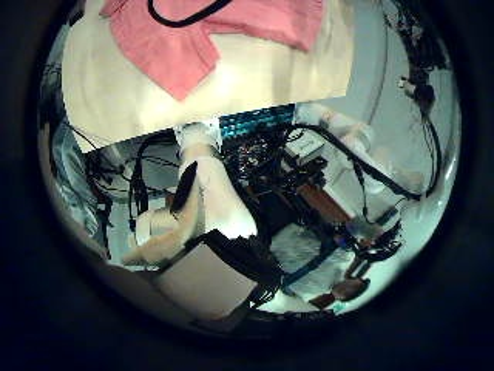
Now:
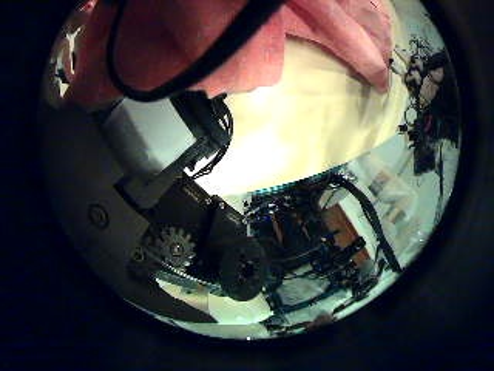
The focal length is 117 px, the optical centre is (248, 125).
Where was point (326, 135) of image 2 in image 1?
[264, 72]
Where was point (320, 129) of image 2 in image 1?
[258, 67]
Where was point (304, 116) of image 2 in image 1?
[246, 57]
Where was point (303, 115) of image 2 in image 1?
[245, 56]
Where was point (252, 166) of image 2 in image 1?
[217, 89]
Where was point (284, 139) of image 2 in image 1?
[236, 71]
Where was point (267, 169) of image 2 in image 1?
[227, 93]
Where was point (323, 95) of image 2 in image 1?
[256, 45]
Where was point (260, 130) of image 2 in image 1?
[220, 62]
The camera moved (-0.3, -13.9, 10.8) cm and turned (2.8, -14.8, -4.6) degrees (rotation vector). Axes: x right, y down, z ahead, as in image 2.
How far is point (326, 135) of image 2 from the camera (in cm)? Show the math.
In image 1: (264, 72)
Lens distortion: too large to triangulate
Depth by eye ~ 17.8 cm
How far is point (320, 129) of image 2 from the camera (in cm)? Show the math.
In image 1: (258, 67)
Lens distortion: too large to triangulate
Depth by eye ~ 16.8 cm
